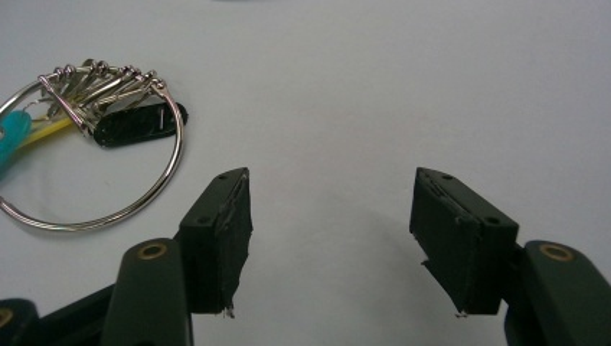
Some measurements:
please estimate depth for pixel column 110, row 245 13.0 cm
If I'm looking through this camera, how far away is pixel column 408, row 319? 10.6 cm
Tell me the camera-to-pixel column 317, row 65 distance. 17.3 cm
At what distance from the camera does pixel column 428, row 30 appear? 17.9 cm
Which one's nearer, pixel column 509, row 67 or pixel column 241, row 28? pixel column 509, row 67
